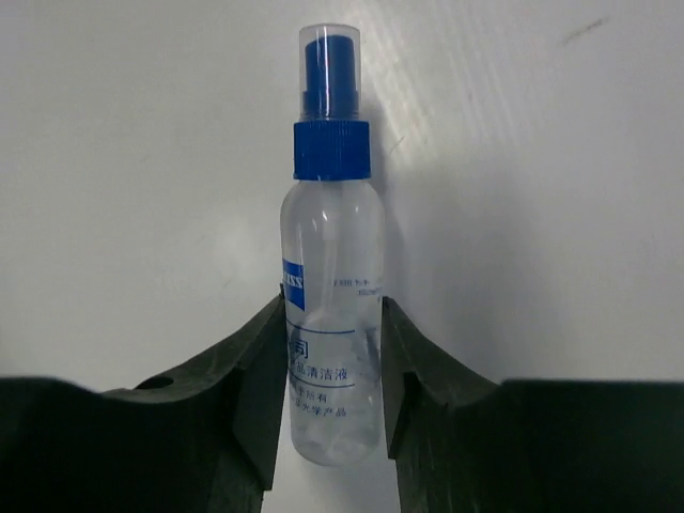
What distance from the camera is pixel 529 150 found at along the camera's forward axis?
14.9cm

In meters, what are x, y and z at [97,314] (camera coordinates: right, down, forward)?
(-0.112, 0.027, 0.183)

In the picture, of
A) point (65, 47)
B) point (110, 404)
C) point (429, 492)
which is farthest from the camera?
point (65, 47)

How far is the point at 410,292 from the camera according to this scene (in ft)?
0.535

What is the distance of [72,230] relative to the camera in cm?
17.8

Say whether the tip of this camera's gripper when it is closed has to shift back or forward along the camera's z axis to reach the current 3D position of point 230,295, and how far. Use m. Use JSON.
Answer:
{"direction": "forward", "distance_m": 0.024}

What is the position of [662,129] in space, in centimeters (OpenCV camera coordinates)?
(10.7, -4.2, 14.2)

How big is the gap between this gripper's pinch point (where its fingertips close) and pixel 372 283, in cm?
3.0

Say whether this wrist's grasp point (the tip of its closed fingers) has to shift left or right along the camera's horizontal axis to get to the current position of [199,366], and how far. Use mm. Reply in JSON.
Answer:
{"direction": "left", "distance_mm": 25}

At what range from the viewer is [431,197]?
156mm

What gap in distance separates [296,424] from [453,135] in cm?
11.3

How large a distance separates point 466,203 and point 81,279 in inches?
6.50

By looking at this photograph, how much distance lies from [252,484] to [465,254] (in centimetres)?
10.6

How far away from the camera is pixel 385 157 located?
0.156 m

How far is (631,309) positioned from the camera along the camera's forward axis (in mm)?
153

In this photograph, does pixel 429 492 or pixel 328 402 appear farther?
pixel 328 402

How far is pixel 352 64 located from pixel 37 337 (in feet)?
0.608

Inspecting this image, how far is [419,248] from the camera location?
16.0cm

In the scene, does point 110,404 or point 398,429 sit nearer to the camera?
point 110,404

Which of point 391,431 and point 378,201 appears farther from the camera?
point 378,201

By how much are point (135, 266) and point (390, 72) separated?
0.130 metres

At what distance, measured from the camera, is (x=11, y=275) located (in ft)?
0.610

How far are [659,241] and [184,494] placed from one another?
6.51 inches

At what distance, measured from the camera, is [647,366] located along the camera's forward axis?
0.512 feet

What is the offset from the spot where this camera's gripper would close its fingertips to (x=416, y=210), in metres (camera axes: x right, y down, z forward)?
(0.030, -0.035, 0.008)

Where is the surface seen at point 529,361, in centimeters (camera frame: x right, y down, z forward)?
(6.9, 4.2, 16.2)

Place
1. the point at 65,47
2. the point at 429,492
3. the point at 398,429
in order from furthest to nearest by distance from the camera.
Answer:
the point at 65,47 → the point at 398,429 → the point at 429,492
